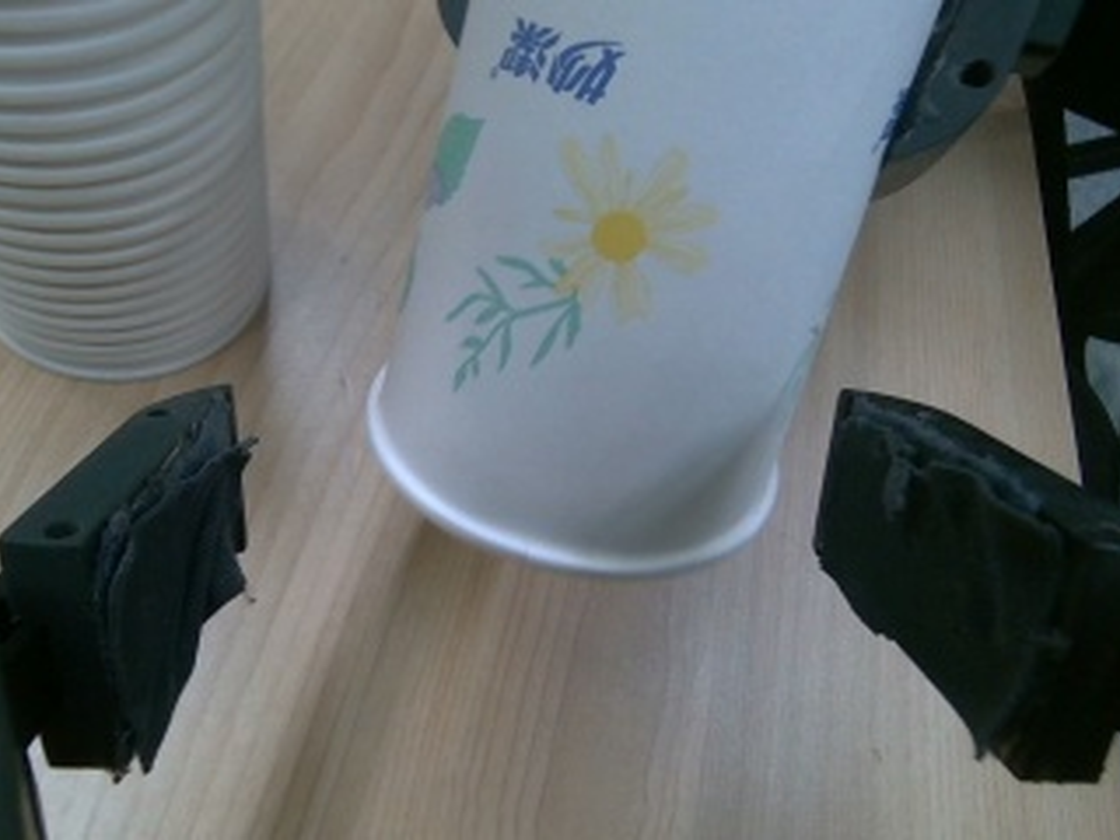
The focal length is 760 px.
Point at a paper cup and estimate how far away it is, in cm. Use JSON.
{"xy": [670, 131], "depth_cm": 8.4}
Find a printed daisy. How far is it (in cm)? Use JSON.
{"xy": [638, 218], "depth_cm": 8.8}
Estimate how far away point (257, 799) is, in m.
0.15
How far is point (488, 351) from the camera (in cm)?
9.9
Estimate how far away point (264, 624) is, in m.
0.16
